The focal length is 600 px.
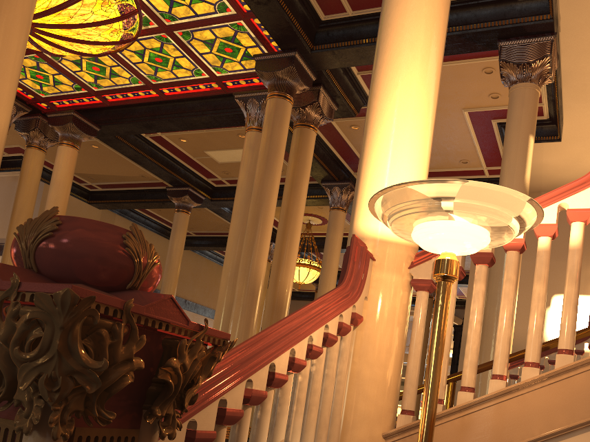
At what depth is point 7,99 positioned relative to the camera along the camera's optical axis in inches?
185

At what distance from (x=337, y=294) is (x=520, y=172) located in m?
5.21

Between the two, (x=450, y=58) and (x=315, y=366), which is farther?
(x=450, y=58)

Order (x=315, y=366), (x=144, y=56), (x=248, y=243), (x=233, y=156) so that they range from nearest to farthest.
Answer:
(x=315, y=366) → (x=248, y=243) → (x=144, y=56) → (x=233, y=156)

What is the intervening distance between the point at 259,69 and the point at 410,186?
7.09 meters

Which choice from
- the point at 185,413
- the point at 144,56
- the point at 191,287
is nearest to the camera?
the point at 185,413

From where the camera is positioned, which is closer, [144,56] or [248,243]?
[248,243]

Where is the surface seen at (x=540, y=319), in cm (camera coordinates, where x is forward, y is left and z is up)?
(249, -106, -41)

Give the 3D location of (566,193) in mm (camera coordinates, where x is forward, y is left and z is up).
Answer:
(2613, -1179, 121)

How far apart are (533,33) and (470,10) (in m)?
0.78

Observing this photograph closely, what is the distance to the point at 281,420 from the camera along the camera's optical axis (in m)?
2.03

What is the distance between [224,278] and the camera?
352 inches

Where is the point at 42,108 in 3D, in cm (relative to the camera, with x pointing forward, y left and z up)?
(1213, 475, 204)

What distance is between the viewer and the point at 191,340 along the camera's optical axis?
3.99 ft

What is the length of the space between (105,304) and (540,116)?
379 inches

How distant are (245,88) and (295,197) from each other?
2.30 metres

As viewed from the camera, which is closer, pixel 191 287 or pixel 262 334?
pixel 262 334

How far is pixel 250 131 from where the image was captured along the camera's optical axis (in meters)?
9.62

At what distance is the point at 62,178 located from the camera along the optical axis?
1124cm

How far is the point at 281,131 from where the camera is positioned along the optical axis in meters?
8.42

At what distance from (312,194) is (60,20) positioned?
664 cm

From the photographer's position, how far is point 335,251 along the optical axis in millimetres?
12214

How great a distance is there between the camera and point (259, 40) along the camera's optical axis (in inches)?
348
